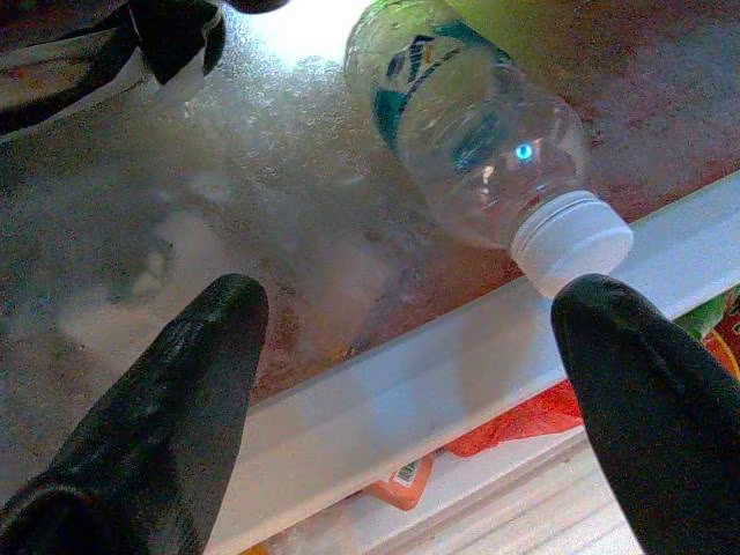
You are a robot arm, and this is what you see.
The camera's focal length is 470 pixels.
how far is the spot at (577, 398) from the spot at (282, 513) in real life
76 millimeters
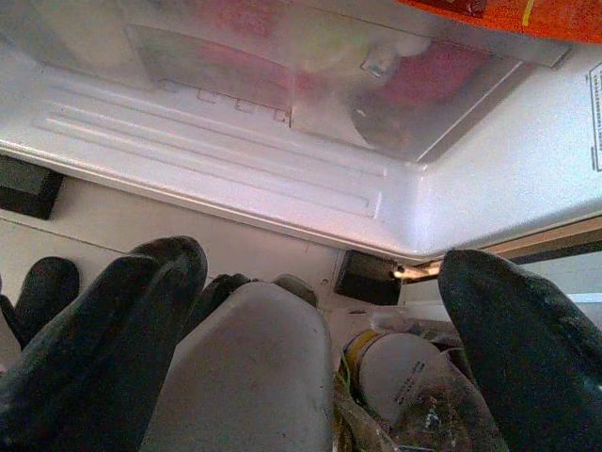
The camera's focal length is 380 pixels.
how far is the spot at (136, 389) from the spot at (30, 206) in real life
592 millimeters
